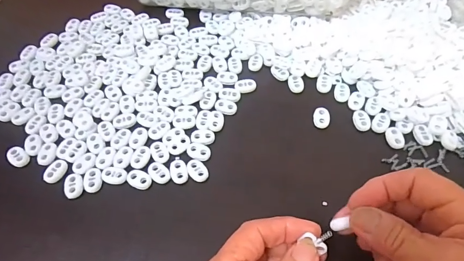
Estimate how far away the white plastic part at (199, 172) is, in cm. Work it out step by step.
Edges: (198, 160), (198, 182)
Physical size ≈ 2.0 cm
Apparent size = 182 - 160 = 22 px
Focal length ≈ 330 px
Distance from the camera = focal length · physical size / apparent size = 330 · 2.0 / 22 = 30.0 cm
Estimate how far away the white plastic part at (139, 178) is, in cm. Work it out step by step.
Edges: (126, 180), (151, 180)
Physical size ≈ 2.2 cm
Apparent size = 151 - 126 = 25 px
Distance from the camera = focal length · physical size / apparent size = 330 · 2.2 / 25 = 29.0 cm
